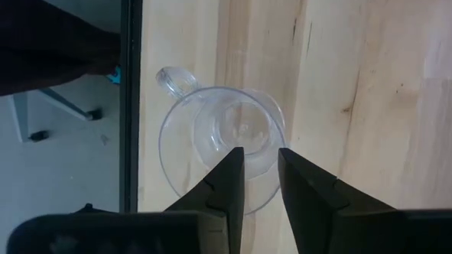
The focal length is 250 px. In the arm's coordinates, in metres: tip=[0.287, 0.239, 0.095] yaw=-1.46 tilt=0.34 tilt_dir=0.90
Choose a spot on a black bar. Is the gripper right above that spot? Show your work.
Black bar: pixel (131, 9)
Spot straight below the gripper: (286, 123)
Error right in the picture ≈ -0.138 m
Error up in the picture ≈ 0.098 m
Picture right, in the arm's axes = (cos(yaw), sin(yaw)) = (cos(-1.46), sin(-1.46)) = (0.111, -0.994)
Picture up, in the arm's axes = (-sin(yaw), cos(yaw)) = (0.994, 0.111)
Move = error right × picture right + error up × picture up = -0.138 × (0.111, -0.994) + 0.098 × (0.994, 0.111) = (0.082, 0.148) m
Goal = tip + move = (0.287, 0.239) + (0.082, 0.148) = (0.369, 0.387) m
Distance to move = √(0.082² + 0.148²) = 0.169 m
Lined up (within 0.02 m)? 0.169 ≥ 0.02, so no
